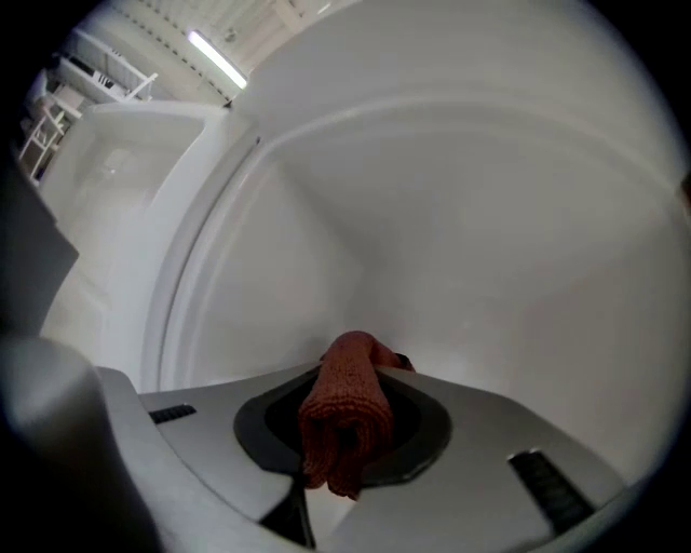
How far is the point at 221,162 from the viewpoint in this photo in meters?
0.073

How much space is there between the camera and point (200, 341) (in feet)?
0.227

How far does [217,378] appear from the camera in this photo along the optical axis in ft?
0.252

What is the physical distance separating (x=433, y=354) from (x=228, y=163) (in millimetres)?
232

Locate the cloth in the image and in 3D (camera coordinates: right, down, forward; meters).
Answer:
(348, 416), at (0.001, 0.054, 0.051)

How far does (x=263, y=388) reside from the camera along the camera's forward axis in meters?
0.064

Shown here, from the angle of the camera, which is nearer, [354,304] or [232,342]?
[232,342]

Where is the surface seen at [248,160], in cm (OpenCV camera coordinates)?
(-6.0, -7.0, 7.9)

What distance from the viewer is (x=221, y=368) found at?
80mm

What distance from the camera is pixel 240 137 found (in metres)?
0.074

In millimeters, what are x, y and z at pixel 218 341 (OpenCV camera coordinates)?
(-77, 40, 79)

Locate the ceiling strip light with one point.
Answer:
(217, 59)

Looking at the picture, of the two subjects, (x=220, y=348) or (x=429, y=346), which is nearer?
(x=220, y=348)

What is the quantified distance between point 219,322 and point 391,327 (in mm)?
157

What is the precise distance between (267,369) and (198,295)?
0.077m

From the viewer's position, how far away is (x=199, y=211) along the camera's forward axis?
69 mm

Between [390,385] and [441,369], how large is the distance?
108 millimetres

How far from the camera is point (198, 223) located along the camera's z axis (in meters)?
0.069
